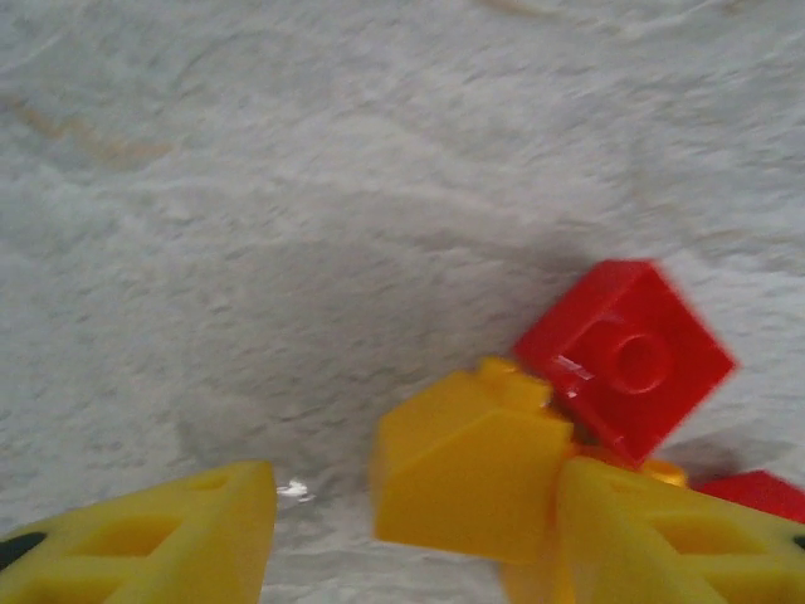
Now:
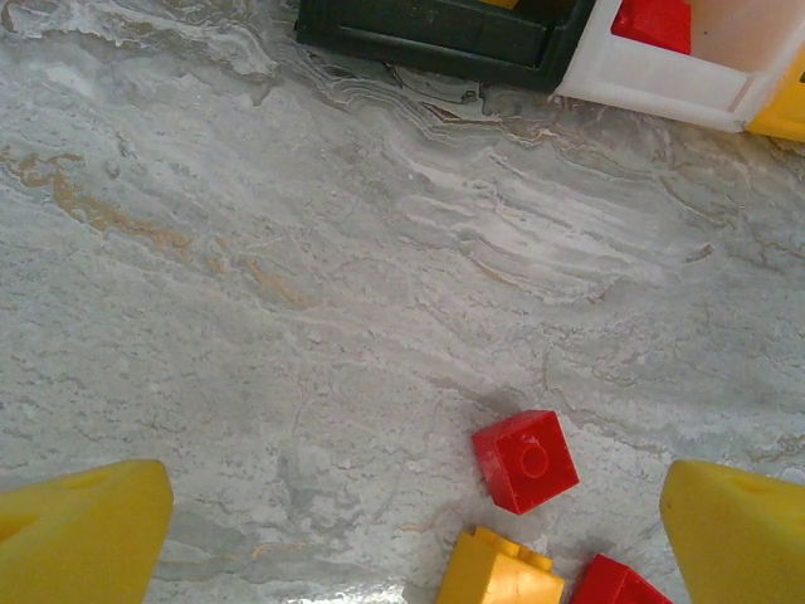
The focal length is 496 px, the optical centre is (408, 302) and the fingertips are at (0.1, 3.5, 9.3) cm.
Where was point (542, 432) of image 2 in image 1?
[648, 307]
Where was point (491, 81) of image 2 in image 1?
out of view
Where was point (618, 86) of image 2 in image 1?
out of view
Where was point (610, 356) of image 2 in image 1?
[773, 117]
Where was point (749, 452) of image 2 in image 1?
out of view
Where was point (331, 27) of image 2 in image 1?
out of view
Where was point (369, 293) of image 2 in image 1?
[257, 106]
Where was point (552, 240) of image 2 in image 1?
out of view
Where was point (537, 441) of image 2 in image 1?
[641, 327]
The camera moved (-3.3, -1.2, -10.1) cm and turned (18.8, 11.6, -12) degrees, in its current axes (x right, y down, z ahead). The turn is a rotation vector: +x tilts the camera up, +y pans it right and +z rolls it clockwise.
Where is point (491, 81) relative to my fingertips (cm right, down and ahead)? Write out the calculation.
Same point in image 1: out of view, so can't triangulate
Estimated depth ≈ 22.0 cm
Right of the camera = (x − centre x) × depth / focal length = (491 − 408) × 22.0 / 496 = 3.7 cm
Down from the camera = (y − centre y) × depth / focal length = (81 − 302) × 22.0 / 496 = -9.8 cm
Offset = (right, down, depth) − fingertips = (3.7, -9.8, 22.0) − (0.1, 3.5, 9.3) = (3.6, -13.3, 12.7) cm
Between the fingers? no
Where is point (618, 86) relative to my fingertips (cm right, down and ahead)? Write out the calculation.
Same point in image 1: out of view, so can't triangulate
Estimated depth ≈ 23.1 cm
Right of the camera ≈ 9.9 cm
Down from the camera ≈ -10.2 cm
Offset = (right, down, depth) − fingertips = (9.9, -10.2, 23.1) − (0.1, 3.5, 9.3) = (9.8, -13.7, 13.8) cm
Between the fingers? no
